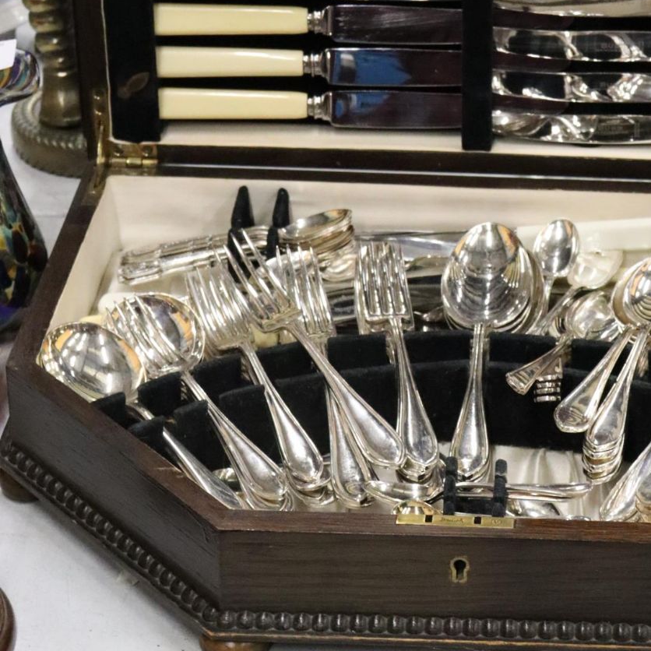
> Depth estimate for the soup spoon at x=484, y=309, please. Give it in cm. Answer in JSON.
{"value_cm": 127.4}
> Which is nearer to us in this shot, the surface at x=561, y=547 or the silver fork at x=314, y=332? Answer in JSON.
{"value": "surface at x=561, y=547"}
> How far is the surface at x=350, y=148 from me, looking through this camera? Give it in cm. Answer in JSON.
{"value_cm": 135.6}
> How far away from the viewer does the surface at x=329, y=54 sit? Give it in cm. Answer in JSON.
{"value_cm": 135.2}
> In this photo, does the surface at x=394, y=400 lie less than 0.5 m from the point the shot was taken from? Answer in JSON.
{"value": false}
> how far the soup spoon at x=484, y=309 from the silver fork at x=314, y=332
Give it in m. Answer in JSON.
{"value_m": 0.088}
